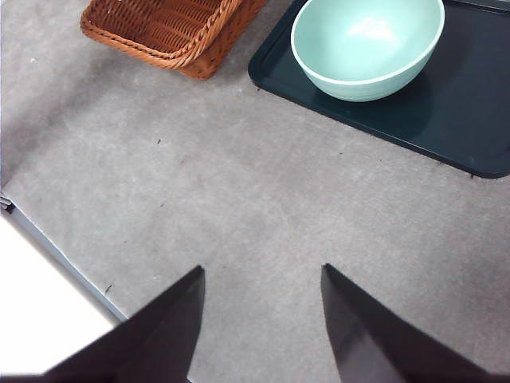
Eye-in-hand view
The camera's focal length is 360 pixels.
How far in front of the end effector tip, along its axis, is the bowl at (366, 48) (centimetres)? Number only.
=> 26.8
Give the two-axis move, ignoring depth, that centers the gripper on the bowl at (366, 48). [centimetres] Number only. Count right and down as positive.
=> 10.1, -7.4
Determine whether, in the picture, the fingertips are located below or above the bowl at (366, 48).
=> below
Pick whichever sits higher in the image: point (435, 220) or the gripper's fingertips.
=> point (435, 220)
